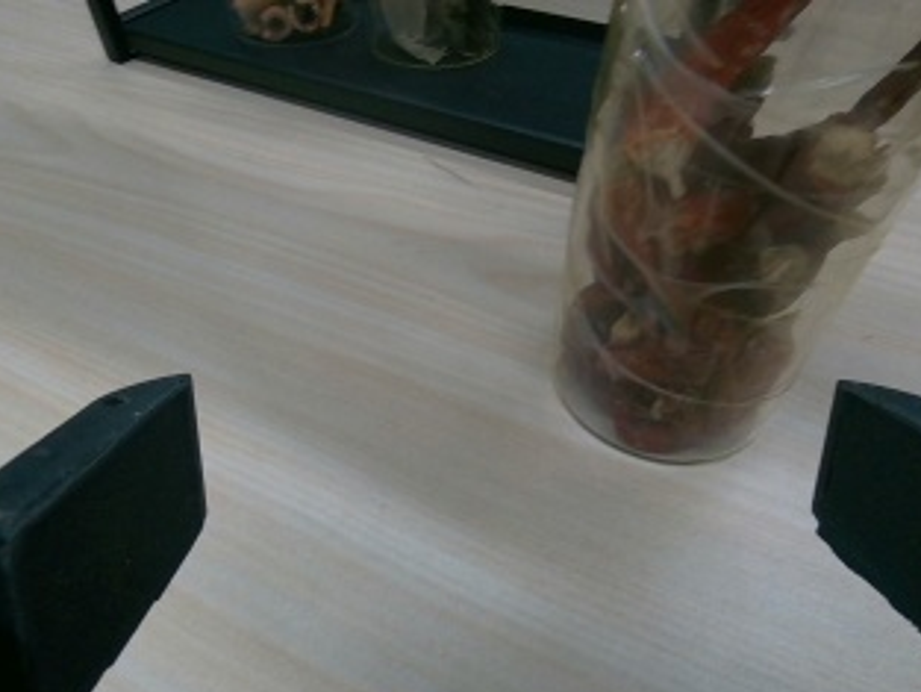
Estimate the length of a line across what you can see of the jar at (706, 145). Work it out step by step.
True size: about 6.8 cm
Endpoints: (602, 74), (869, 257)
Size in the image = sqrt((869 - 602)^2 + (257 - 74)^2) = 324 px
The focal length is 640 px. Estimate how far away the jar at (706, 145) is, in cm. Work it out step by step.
Distance = focal length * true size / size in the image = 640 * 6.8 / 324 = 13.4 cm
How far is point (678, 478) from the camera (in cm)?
17.3
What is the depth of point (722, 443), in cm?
17.0
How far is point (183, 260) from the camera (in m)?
0.235
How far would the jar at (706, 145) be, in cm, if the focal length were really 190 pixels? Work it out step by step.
Distance = focal length * true size / size in the image = 190 * 6.8 / 324 = 4.0 cm
